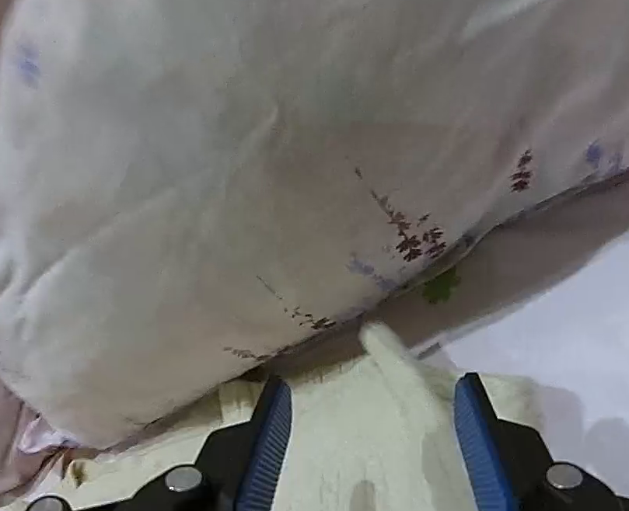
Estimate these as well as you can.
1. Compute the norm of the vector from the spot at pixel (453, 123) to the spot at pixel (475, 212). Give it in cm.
I'd say 5.0cm.
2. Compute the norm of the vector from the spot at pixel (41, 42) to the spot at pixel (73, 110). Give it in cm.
I'd say 3.3cm.
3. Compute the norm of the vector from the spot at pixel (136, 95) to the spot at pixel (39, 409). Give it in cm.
I'd say 26.5cm.
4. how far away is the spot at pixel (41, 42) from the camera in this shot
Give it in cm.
14.8cm from the camera.
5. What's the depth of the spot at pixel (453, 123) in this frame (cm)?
I'd say 15.1cm.
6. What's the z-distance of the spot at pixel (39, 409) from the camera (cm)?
It's 29.7cm away.
